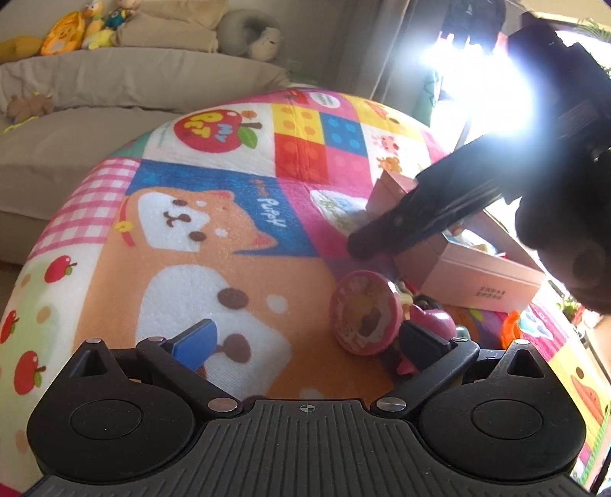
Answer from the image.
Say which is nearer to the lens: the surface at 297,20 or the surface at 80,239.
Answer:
the surface at 80,239
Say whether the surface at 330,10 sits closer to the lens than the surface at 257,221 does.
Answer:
No.
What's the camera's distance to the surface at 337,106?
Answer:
I'd say 57.1 cm.
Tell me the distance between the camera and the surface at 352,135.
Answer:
Approximately 54.3 cm.
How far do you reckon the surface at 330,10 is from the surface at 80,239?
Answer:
151.1 cm
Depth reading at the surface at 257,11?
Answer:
Its depth is about 95.4 cm.
